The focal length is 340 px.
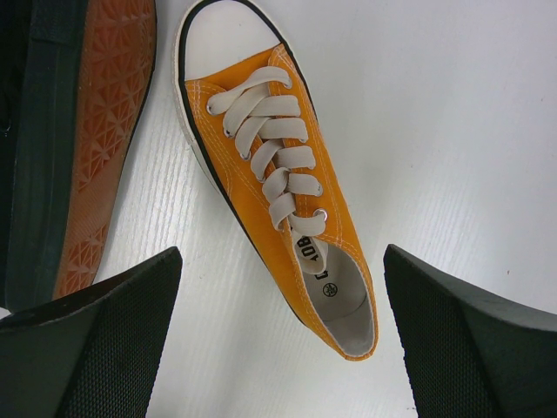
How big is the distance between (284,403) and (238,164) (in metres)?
0.221

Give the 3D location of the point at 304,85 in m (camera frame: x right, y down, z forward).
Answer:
(0.014, -0.083, 0.228)

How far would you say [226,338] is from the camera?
28.2 cm

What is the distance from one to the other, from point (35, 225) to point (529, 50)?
36.7 centimetres

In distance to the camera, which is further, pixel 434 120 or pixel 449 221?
pixel 449 221

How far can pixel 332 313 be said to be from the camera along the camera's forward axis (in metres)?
0.265

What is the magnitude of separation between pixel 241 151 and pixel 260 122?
21 mm

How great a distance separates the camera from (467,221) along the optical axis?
0.964ft

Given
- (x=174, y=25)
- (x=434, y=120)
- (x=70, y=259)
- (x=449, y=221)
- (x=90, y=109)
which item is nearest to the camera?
(x=90, y=109)

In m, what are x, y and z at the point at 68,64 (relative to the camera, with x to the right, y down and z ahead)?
(-0.094, -0.064, 0.148)

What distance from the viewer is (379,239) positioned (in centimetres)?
28.5

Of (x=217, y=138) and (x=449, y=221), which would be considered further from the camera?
(x=449, y=221)

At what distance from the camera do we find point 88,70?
0.156 metres

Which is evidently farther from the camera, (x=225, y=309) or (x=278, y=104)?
(x=225, y=309)

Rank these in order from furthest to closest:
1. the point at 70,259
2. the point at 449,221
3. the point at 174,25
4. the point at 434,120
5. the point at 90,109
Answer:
1. the point at 449,221
2. the point at 434,120
3. the point at 174,25
4. the point at 70,259
5. the point at 90,109

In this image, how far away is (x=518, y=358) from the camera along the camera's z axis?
6.2cm

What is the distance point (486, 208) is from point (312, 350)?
19.6cm

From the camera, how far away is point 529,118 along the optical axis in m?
0.283

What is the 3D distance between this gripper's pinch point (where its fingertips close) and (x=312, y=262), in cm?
9.6

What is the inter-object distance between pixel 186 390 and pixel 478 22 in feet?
1.242

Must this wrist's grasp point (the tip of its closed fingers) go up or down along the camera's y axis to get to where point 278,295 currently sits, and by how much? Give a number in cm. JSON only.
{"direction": "down", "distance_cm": 5.2}

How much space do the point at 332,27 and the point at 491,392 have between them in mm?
244

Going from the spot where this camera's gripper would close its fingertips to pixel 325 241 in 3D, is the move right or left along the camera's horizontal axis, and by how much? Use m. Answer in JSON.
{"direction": "right", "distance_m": 0.027}

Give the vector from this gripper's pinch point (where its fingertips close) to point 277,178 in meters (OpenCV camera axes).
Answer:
(-0.002, -0.037, 0.049)

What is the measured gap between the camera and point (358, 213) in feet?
0.911

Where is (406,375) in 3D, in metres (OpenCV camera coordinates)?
(0.114, 0.154, 0.316)

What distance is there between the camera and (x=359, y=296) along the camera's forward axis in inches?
9.59
